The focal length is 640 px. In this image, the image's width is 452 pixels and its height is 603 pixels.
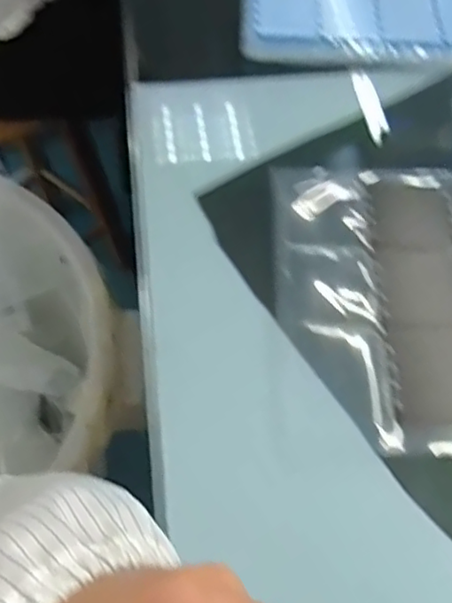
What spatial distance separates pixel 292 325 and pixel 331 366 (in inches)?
1.27

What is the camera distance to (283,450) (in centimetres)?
33.5

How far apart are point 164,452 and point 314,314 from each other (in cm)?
11.3

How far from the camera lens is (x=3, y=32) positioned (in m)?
0.834

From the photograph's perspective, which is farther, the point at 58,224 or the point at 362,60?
the point at 58,224

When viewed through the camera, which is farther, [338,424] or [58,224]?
[58,224]

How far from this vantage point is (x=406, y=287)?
0.378 m

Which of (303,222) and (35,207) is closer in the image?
(303,222)

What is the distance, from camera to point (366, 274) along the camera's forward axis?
1.253 feet

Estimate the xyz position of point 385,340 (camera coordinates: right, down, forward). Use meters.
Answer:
(0.090, 0.022, 0.360)

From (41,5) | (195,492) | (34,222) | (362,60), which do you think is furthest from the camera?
(41,5)

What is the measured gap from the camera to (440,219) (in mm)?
410

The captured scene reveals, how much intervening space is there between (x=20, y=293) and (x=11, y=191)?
3.95 inches

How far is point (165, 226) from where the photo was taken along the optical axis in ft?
1.331

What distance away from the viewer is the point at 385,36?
50.5 centimetres

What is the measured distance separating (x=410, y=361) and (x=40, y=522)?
0.741 feet

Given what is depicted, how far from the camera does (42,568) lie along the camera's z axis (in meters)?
0.188

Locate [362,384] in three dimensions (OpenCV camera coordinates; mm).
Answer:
(73, 44, 339)

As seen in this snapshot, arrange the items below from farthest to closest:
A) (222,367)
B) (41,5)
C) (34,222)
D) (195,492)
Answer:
(41,5) → (34,222) → (222,367) → (195,492)

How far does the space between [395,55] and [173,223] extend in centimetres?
23.1

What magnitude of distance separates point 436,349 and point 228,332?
11.9cm

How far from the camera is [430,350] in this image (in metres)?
0.360

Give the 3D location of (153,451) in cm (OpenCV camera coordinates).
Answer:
(-3.7, 7.8, 33.0)
